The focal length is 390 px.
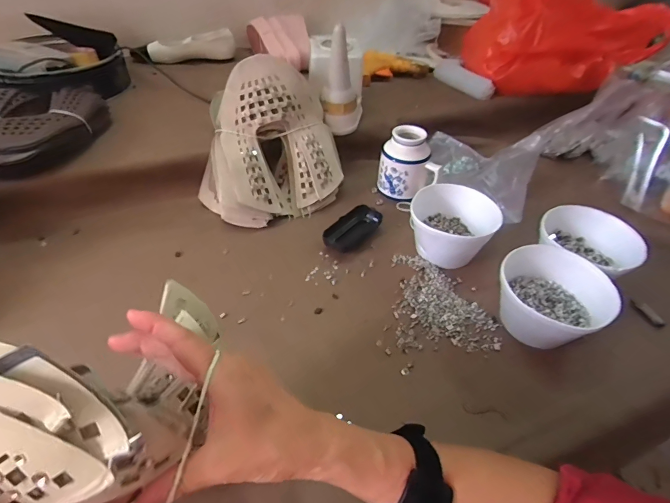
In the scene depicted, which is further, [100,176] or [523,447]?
[100,176]

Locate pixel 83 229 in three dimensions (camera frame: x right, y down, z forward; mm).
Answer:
(-399, -35, 625)

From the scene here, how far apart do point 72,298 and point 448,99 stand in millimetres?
824

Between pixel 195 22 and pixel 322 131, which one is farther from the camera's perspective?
pixel 195 22

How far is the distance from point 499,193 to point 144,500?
696 millimetres

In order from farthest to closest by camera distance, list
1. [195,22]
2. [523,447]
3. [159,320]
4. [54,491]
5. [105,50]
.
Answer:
[195,22], [105,50], [523,447], [159,320], [54,491]

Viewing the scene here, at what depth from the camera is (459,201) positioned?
629mm

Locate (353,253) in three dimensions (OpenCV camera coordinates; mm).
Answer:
(28, 4, 613)

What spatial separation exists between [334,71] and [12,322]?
0.612m

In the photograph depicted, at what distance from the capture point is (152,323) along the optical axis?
0.269 m

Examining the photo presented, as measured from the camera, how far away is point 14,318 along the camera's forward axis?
53.8cm

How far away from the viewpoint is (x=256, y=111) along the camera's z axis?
647 millimetres

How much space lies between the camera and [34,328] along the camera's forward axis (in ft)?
1.760

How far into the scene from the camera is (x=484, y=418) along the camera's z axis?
43.9 cm

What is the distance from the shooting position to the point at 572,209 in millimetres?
593

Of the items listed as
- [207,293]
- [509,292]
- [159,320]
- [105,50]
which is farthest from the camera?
[105,50]

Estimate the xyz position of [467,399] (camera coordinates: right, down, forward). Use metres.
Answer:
(0.151, 0.169, 0.450)

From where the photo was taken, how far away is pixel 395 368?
0.480 meters

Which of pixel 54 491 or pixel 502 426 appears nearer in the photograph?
pixel 54 491

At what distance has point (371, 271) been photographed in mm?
589

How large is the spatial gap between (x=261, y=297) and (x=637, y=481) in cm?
113.8

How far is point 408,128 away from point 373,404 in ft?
1.521

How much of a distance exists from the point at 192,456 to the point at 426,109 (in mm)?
813
